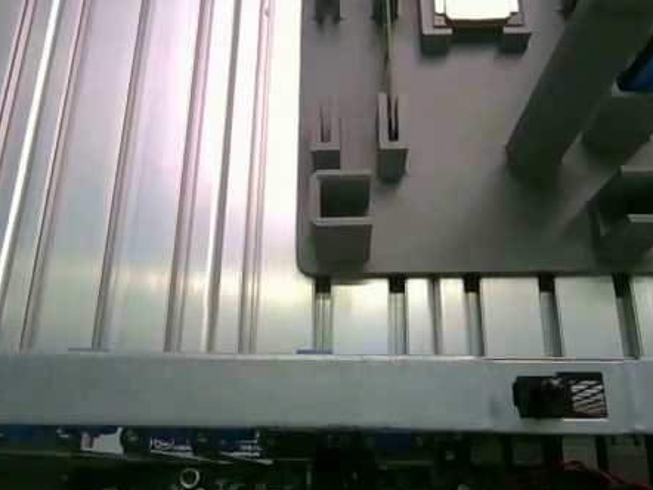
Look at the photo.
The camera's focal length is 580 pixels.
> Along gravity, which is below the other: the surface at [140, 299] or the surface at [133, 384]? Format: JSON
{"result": "surface at [140, 299]"}
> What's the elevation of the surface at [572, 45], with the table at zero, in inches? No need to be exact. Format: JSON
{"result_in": 4}
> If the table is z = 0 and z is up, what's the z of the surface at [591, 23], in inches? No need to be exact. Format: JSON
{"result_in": 4}
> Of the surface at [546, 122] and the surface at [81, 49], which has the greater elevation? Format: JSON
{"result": "surface at [546, 122]"}
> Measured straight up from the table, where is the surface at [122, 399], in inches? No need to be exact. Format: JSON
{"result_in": 7}
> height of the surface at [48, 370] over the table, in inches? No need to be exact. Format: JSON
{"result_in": 7}
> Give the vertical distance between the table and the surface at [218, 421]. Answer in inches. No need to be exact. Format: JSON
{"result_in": 7}
